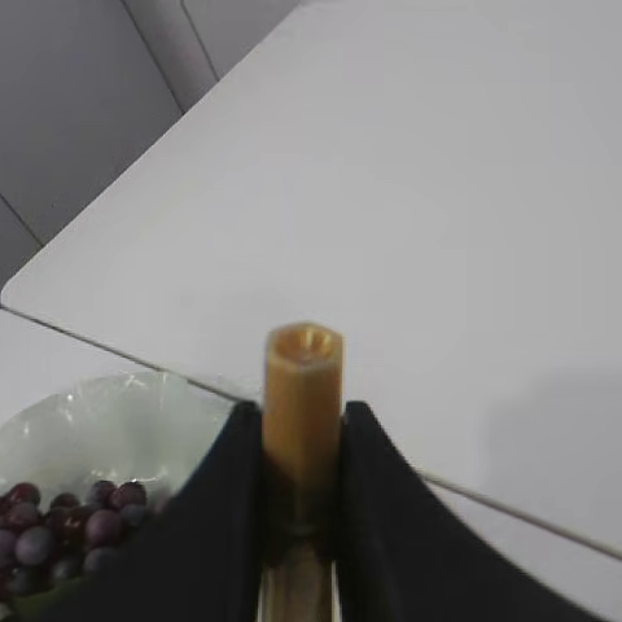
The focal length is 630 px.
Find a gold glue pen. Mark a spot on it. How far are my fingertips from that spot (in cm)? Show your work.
Where the fingertips would meet: at (297, 419), depth: about 12.1 cm
Gold glue pen: at (303, 376), depth: about 9.1 cm
Forward = object depth - fingertip depth = 9.1 - 12.1 = -3.0 cm
Right of the fingertips: about 0.1 cm
Down from the fingertips: about -1.2 cm
Straight-line distance = sqrt(forward^2 + right^2 + down^2) = sqrt((-3.0)^2 + 0.1^2 + (-1.2)^2) = 3.2 cm
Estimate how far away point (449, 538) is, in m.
0.075
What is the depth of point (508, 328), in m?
0.416
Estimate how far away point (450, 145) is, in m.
0.582
